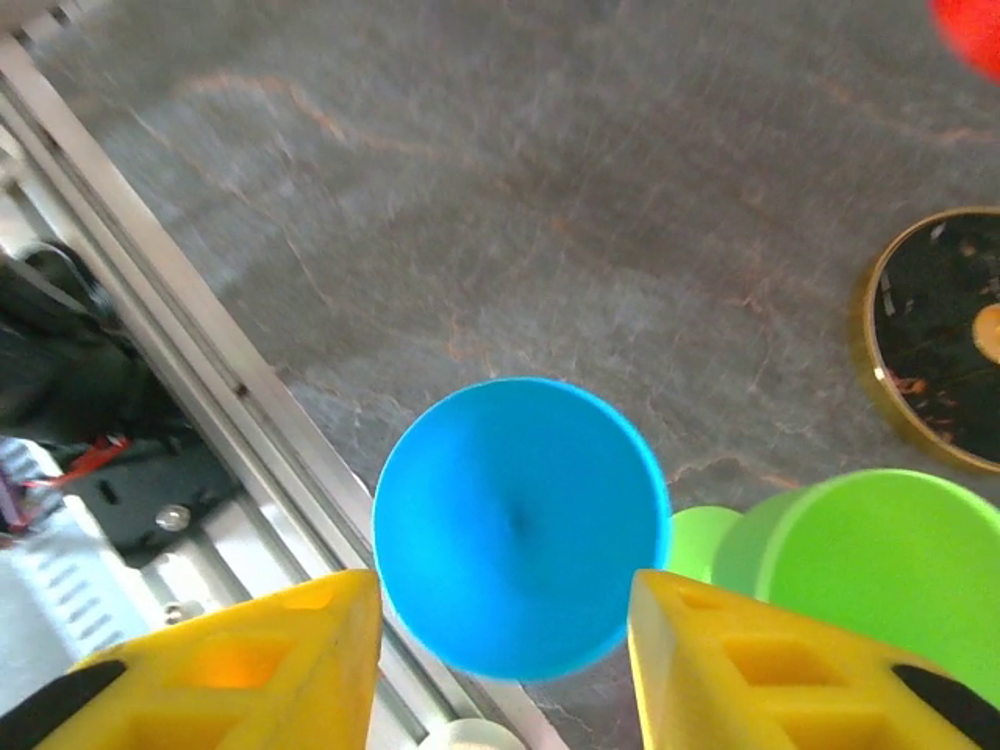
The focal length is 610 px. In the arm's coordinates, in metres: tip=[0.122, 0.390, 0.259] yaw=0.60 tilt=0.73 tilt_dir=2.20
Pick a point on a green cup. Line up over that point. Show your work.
Green cup: at (875, 563)
Going straight down, the gripper lands at: (520, 559)
Offset right in the image: about 0.126 m
Offset up in the image: about 0.000 m
Image right, in the arm's axes = (cos(yaw), sin(yaw)) = (cos(0.60), sin(0.60)) = (0.825, 0.565)
Image up, in the arm's axes = (-sin(yaw), cos(yaw)) = (-0.565, 0.825)
Move = offset right * image right + offset up * image up = 0.126 * (0.825, 0.565) + 0.000 * (-0.565, 0.825) = (0.104, 0.071) m
New position = tip + move = (0.122, 0.390) + (0.104, 0.071) = (0.226, 0.461) m
Distance to move = sqrt(0.104^2 + 0.071^2) = 0.126 m
Lined up already (within 0.02 m)? 0.126 >= 0.02, so no
